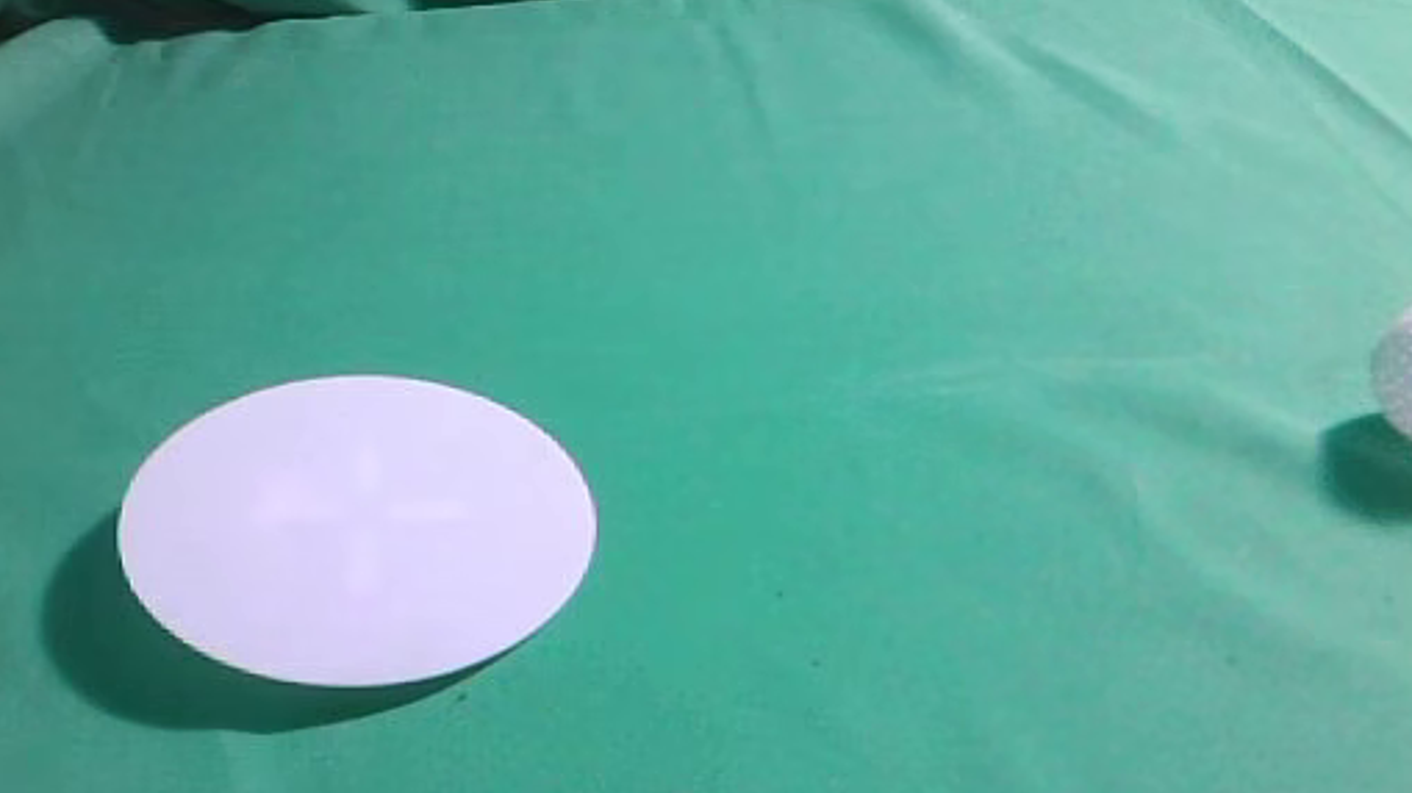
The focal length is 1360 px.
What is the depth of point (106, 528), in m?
0.37
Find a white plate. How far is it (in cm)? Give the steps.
Pixel: (356, 530)
Opposite edges: (117, 530), (597, 530)
Size in pixels = 597 - 117 = 480 px
True size ~ 12.0 cm
Distance from the camera = focal length * true size / size in pixels = 1360 * 12.0 / 480 = 34.0 cm
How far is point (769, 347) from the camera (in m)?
0.42
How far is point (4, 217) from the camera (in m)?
0.52
